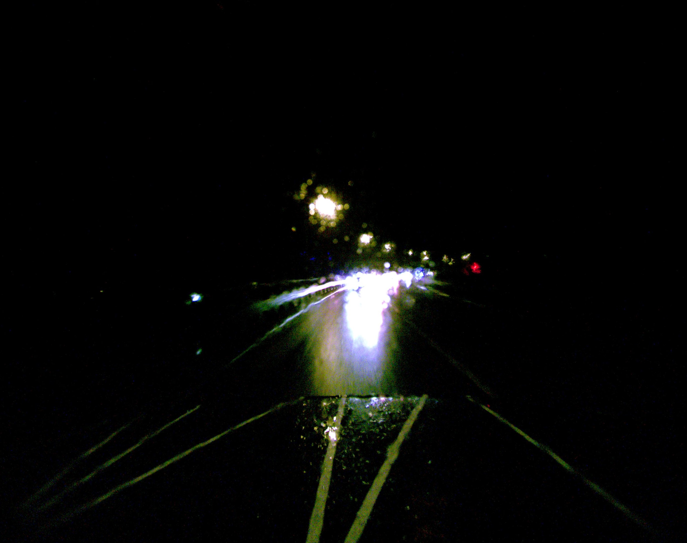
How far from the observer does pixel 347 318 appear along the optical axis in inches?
344

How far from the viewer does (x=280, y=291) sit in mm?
17211

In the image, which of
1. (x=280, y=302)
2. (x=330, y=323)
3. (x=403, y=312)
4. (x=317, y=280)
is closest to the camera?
(x=330, y=323)

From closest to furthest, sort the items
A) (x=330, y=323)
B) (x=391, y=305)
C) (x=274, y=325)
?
1. (x=274, y=325)
2. (x=330, y=323)
3. (x=391, y=305)

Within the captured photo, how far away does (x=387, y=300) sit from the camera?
44.9 feet

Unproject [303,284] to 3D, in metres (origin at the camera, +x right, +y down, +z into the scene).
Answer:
(-3.86, 1.02, 22.77)

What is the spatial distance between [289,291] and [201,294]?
438 inches

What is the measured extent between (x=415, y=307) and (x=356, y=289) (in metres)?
10.9

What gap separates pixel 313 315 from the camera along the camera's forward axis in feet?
31.0

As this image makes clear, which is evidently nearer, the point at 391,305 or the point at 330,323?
the point at 330,323

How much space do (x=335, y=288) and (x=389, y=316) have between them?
14795 millimetres

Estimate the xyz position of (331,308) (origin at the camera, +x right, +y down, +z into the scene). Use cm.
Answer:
(-64, 162, 1137)

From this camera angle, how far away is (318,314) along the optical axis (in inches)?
387

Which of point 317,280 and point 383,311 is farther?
point 317,280

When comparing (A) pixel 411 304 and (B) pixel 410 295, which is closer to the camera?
(A) pixel 411 304

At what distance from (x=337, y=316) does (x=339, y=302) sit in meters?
4.22

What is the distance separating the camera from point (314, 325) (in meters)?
7.76

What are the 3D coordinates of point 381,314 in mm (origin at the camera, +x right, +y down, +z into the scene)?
(1462, 1600, 9694)

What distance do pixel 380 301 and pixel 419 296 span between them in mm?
3628

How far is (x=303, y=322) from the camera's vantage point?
821 cm

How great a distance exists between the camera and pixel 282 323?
7883mm

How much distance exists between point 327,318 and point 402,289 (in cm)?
1411

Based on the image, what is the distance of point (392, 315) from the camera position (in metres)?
9.03
